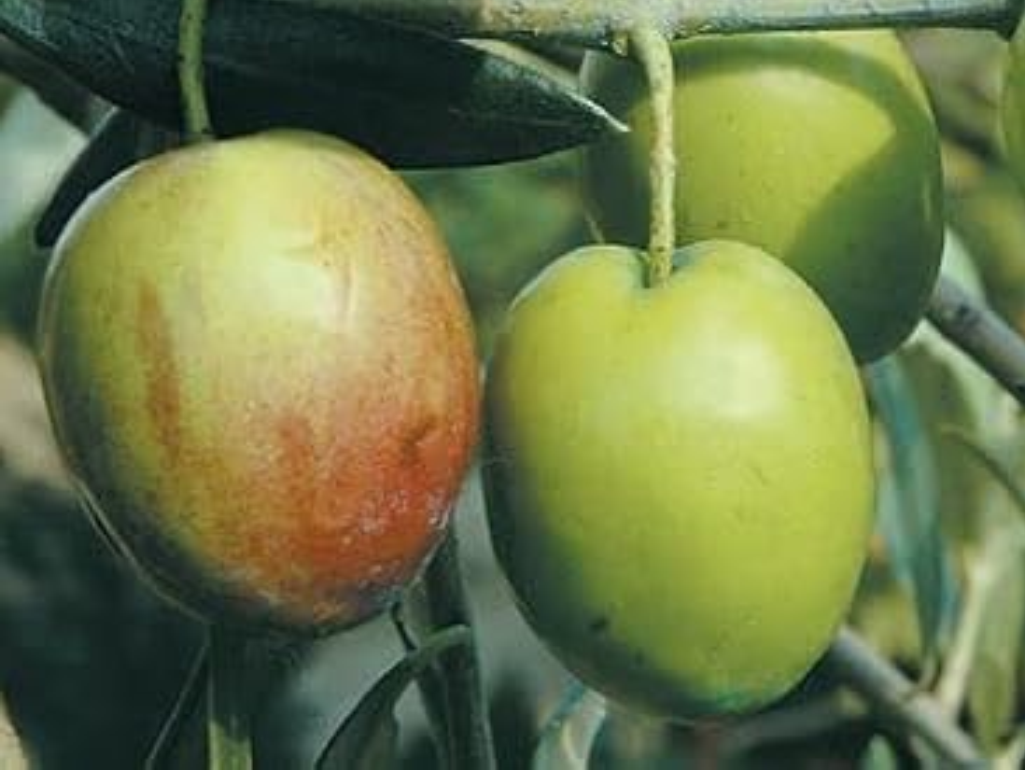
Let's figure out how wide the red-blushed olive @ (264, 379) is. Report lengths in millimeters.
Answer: 23 millimeters
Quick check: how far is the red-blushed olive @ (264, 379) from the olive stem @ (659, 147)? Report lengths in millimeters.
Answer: 33 millimeters
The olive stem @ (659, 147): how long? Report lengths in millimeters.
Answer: 15 millimeters
